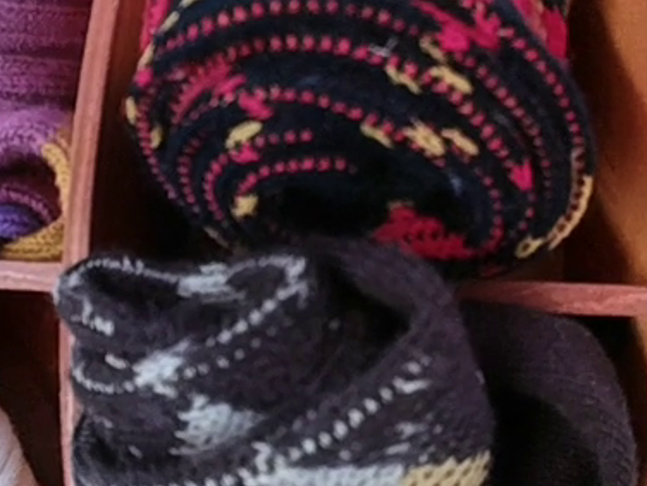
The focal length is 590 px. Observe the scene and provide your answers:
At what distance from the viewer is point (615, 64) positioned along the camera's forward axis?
0.09 metres

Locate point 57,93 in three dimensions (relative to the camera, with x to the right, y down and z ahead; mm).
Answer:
(-44, -25, 88)

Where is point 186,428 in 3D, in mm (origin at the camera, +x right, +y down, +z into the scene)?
(-12, 16, 49)

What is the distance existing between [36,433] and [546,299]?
0.11 metres

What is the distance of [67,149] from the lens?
3.15 inches

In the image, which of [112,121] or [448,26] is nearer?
[448,26]

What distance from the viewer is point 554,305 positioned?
0.238 ft

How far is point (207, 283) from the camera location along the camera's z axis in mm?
55

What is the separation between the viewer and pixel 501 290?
0.07m

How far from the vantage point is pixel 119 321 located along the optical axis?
0.05 m

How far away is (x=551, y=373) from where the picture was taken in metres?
0.07

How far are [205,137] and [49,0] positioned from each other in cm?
5.0

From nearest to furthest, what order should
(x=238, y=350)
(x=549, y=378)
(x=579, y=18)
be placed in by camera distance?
1. (x=238, y=350)
2. (x=549, y=378)
3. (x=579, y=18)

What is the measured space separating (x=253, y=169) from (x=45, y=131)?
0.04 meters

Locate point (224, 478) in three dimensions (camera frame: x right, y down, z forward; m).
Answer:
(-0.009, 0.020, 0.047)

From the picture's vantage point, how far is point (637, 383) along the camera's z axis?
7.7 cm

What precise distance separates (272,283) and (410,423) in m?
0.02

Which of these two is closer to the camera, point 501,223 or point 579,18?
point 501,223

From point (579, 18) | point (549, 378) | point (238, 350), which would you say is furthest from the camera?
point (579, 18)

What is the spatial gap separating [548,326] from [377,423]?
1.33 inches

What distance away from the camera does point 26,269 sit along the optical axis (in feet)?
0.27

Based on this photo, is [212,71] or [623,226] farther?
[623,226]

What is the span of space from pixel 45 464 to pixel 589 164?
0.12m
